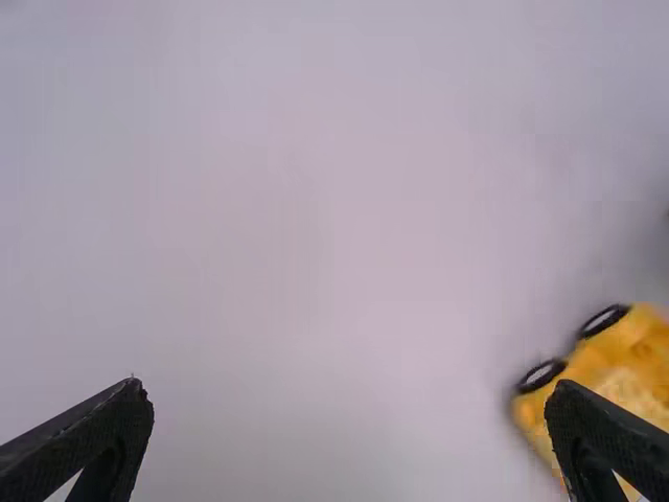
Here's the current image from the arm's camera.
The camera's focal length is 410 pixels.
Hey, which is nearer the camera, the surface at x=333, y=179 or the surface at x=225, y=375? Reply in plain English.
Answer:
Closer: the surface at x=225, y=375
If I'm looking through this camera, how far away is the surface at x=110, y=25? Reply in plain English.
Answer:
Depth: 28.4cm.
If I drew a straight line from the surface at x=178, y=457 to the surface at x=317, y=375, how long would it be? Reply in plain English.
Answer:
About 7.5cm.
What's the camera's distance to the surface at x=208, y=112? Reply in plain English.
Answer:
Around 26.2cm.
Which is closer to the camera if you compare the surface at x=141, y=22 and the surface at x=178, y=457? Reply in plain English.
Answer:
Closer: the surface at x=178, y=457
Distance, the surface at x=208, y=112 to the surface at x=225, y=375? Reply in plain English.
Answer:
Roughly 16.5cm.
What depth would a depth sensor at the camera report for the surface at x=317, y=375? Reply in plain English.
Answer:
It's about 20.8cm away.
